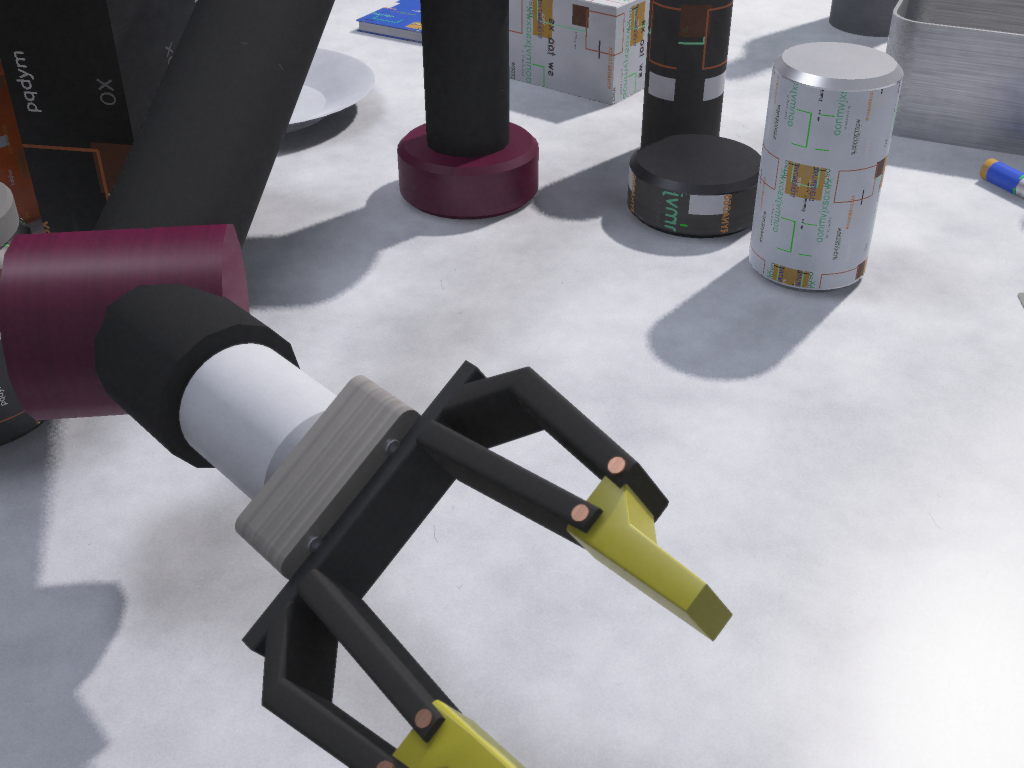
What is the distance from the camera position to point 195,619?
17.38 inches

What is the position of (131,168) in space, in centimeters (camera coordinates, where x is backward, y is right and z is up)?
(-43.5, -14.3, 8.1)

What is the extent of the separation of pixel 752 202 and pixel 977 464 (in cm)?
23.7

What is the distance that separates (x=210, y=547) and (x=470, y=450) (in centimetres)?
20.4

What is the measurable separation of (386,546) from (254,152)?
194 mm

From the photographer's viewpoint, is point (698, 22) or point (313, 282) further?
point (698, 22)

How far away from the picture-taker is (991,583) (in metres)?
0.456

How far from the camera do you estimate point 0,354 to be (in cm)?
50.6

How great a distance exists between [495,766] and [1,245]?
13.62 inches

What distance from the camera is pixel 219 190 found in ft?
1.431

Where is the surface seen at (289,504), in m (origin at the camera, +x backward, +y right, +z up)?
(-0.324, -0.062, -0.034)

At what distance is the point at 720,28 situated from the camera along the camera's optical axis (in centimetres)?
73.5

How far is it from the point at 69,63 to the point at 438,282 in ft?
0.721

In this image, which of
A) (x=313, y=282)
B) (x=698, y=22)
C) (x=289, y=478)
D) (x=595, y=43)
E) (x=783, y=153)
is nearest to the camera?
(x=289, y=478)

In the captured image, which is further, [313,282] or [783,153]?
[313,282]

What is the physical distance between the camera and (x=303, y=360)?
1.935ft

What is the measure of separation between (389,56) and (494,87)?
12.16 inches

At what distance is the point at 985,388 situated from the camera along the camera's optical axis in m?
0.568

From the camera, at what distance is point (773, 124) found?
61.1cm

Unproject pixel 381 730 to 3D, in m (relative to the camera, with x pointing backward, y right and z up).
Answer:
(-0.398, -0.045, -0.119)

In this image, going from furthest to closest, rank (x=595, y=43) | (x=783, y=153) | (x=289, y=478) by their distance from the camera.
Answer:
(x=595, y=43) > (x=783, y=153) > (x=289, y=478)

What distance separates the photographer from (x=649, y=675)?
0.418 metres

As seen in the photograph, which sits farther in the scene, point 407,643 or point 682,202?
point 682,202
